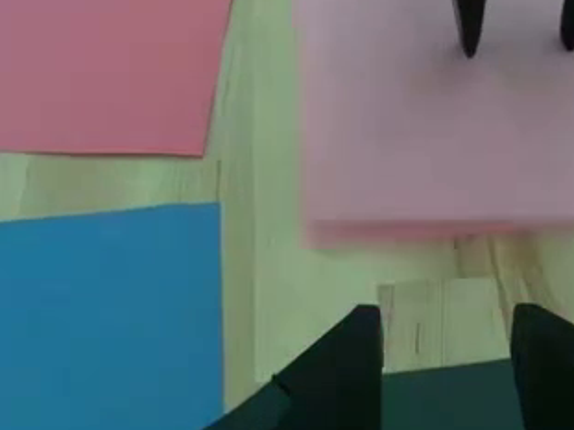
3D dist pixel <473, 264> to pixel <261, 150> ... 3.7 inches.
farther from viewpoint pixel <375, 183> vs pixel <133, 408> ... Pixel <375, 183>.
distance between pixel <133, 408> and pixel <375, 183> ... 4.6 inches.
pixel <480, 342> depth from viewpoint ... 7.8 inches.
pixel <486, 355>–pixel <362, 336> distance ... 4.9 inches.
closer to viewer pixel <473, 264> vs pixel <362, 336> ... Pixel <362, 336>.
lens-to-pixel <261, 150> distance ... 9.7 inches.
